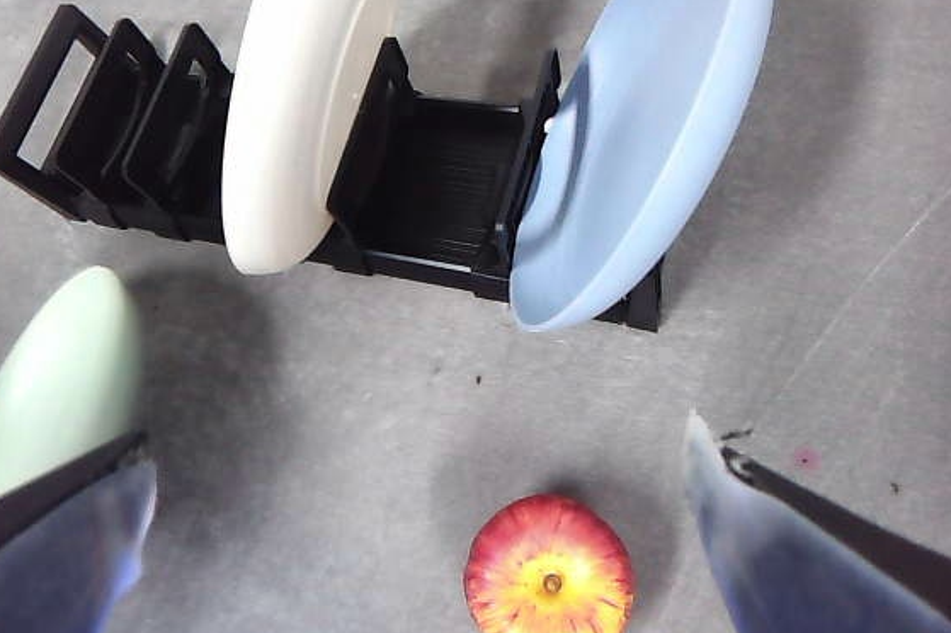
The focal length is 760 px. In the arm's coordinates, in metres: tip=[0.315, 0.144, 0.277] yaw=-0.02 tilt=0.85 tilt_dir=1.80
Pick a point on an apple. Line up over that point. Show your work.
Apple: pixel (550, 584)
Spot straight below the gripper: (550, 578)
Error right in the picture ≈ -0.001 m
Error up in the picture ≈ -0.002 m
Picture right, in the arm's axes = (cos(yaw), sin(yaw)) = (cos(-0.02), sin(-0.02)) = (1.000, -0.020)
Picture up, in the arm's axes = (-sin(yaw), cos(yaw)) = (0.020, 1.000)
Move = error right × picture right + error up × picture up = -0.001 × (1.000, -0.020) + (-0.002) × (0.020, 1.000) = (-0.001, -0.002) m
Goal = tip + move = (0.315, 0.144) + (-0.001, -0.002) = (0.314, 0.142) m
Distance to move = √((-0.001)² + (-0.002)²) = 0.002 m
Lined up before the move (within 0.02 m)? 0.002 < 0.02, so yes
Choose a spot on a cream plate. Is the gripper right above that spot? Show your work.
Cream plate: pixel (308, 77)
Spot straight below the gripper: (550, 578)
Error right in the picture ≈ -0.070 m
Error up in the picture ≈ 0.172 m
Picture right, in the arm's axes = (cos(yaw), sin(yaw)) = (cos(-0.02), sin(-0.02)) = (1.000, -0.020)
Picture up, in the arm's axes = (-sin(yaw), cos(yaw)) = (0.020, 1.000)
Move = error right × picture right + error up × picture up = -0.070 × (1.000, -0.020) + 0.172 × (0.020, 1.000) = (-0.067, 0.173) m
Goal = tip + move = (0.315, 0.144) + (-0.067, 0.173) = (0.248, 0.317) m
Distance to move = √((-0.067)² + 0.173²) = 0.186 m
Lined up (within 0.02 m)? 0.186 ≥ 0.02, so no
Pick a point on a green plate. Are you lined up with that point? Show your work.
Green plate: pixel (48, 392)
Spot straight below the gripper: (550, 578)
Error right in the picture ≈ -0.256 m
Error up in the picture ≈ 0.096 m
Picture right, in the arm's axes = (cos(yaw), sin(yaw)) = (cos(-0.02), sin(-0.02)) = (1.000, -0.020)
Picture up, in the arm's axes = (-sin(yaw), cos(yaw)) = (0.020, 1.000)
Move = error right × picture right + error up × picture up = -0.256 × (1.000, -0.020) + 0.096 × (0.020, 1.000) = (-0.254, 0.101) m
Goal = tip + move = (0.315, 0.144) + (-0.254, 0.101) = (0.061, 0.245) m
Distance to move = √((-0.254)² + 0.101²) = 0.273 m
Lined up (within 0.02 m)? 0.273 ≥ 0.02, so no
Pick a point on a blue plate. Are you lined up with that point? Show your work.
Blue plate: pixel (643, 121)
Spot straight below the gripper: (550, 578)
Error right in the picture ≈ 0.056 m
Error up in the picture ≈ 0.199 m
Picture right, in the arm's axes = (cos(yaw), sin(yaw)) = (cos(-0.02), sin(-0.02)) = (1.000, -0.020)
Picture up, in the arm's axes = (-sin(yaw), cos(yaw)) = (0.020, 1.000)
Move = error right × picture right + error up × picture up = 0.056 × (1.000, -0.020) + 0.199 × (0.020, 1.000) = (0.060, 0.198) m
Goal = tip + move = (0.315, 0.144) + (0.060, 0.198) = (0.375, 0.342) m
Distance to move = √(0.060² + 0.198²) = 0.207 m
Lined up (within 0.02 m)? 0.207 ≥ 0.02, so no
